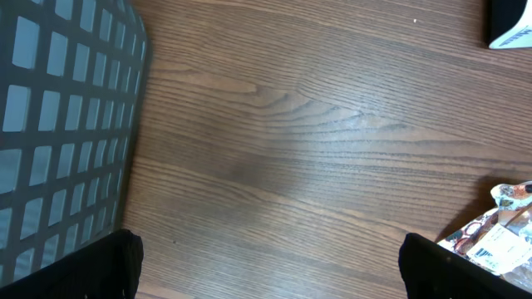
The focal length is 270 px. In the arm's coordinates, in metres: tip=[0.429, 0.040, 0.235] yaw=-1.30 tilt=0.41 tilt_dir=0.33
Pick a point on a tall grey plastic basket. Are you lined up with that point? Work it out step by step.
Tall grey plastic basket: pixel (75, 42)
Where the gripper would land: (271, 168)
Gap right in the image ≈ -0.138 m
Gap up in the image ≈ 0.104 m
Image right, in the arm's axes = (cos(yaw), sin(yaw)) = (cos(-1.30), sin(-1.30)) = (0.267, -0.964)
Image up, in the arm's axes = (-sin(yaw), cos(yaw)) = (0.964, 0.267)
Move = gap right × image right + gap up × image up = -0.138 × (0.267, -0.964) + 0.104 × (0.964, 0.267) = (0.063, 0.161) m
New position = tip + move = (0.429, 0.040) + (0.063, 0.161) = (0.492, 0.201) m
Length of the move = √(0.063² + 0.161²) = 0.173 m
Lined up (within 0.02 m)? 0.173 ≥ 0.02, so no
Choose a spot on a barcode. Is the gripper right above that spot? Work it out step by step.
Barcode: pixel (483, 252)
Where the gripper would land: (271, 168)
Gap right in the image ≈ 0.240 m
Gap up in the image ≈ -0.090 m
Image right, in the arm's axes = (cos(yaw), sin(yaw)) = (cos(-1.30), sin(-1.30)) = (0.267, -0.964)
Image up, in the arm's axes = (-sin(yaw), cos(yaw)) = (0.964, 0.267)
Move = gap right × image right + gap up × image up = 0.240 × (0.267, -0.964) + (-0.090) × (0.964, 0.267) = (-0.023, -0.255) m
New position = tip + move = (0.429, 0.040) + (-0.023, -0.255) = (0.406, -0.215) m
Length of the move = √((-0.023)² + (-0.255)²) = 0.256 m
Lined up (within 0.02 m)? 0.256 ≥ 0.02, so no
